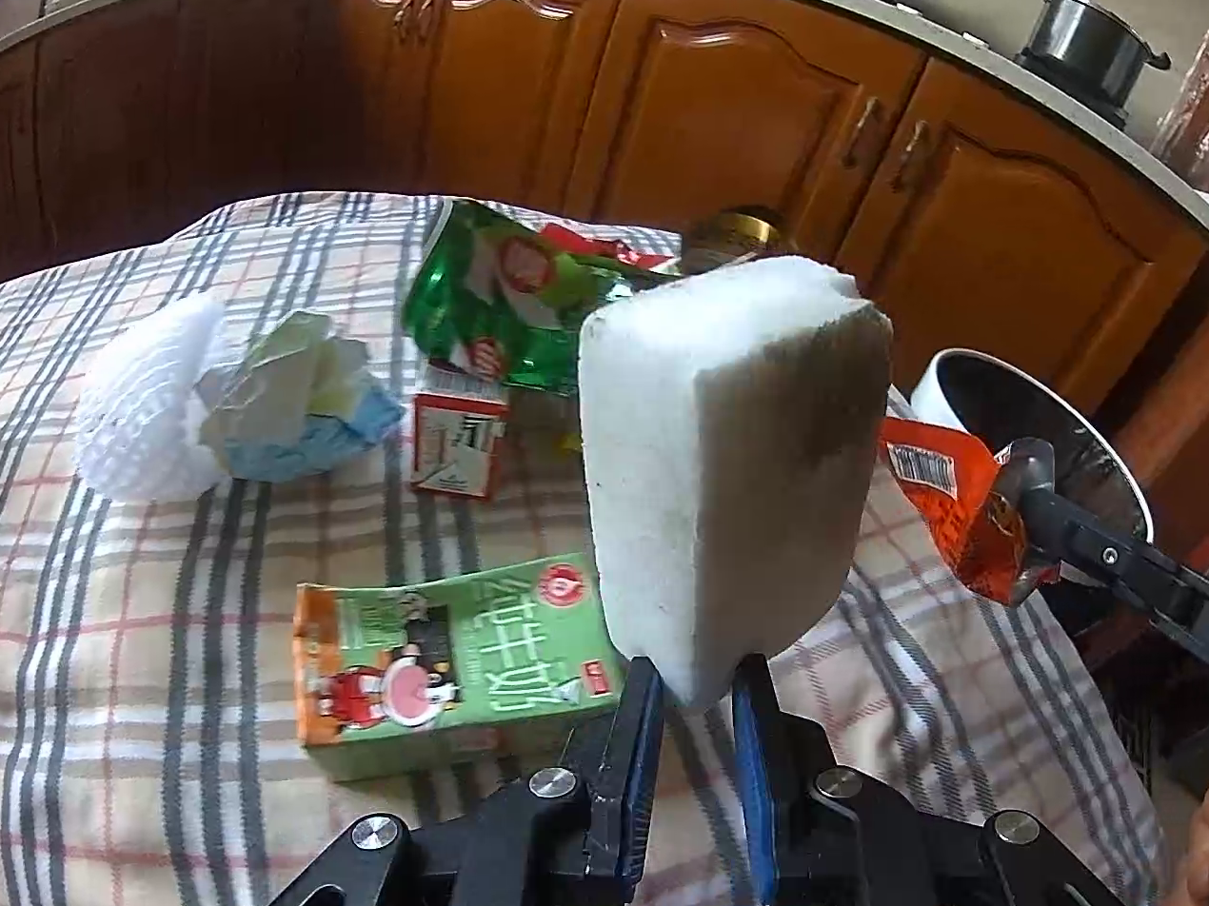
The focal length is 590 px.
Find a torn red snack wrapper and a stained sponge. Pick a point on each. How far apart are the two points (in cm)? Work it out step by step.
Torn red snack wrapper: pixel (992, 524), depth ≈ 15.9 cm
Stained sponge: pixel (732, 391), depth ≈ 6.6 cm
Difference across the image ≈ 8.6 cm
Depth difference = 15.9 − 6.6 = 9.3 cm
Total distance = √(difference across the image² + depth difference²) = √(8.6² + 9.3²) = 12.7 cm
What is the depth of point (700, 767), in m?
0.167
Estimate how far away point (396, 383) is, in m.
0.233
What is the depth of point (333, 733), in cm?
11.3
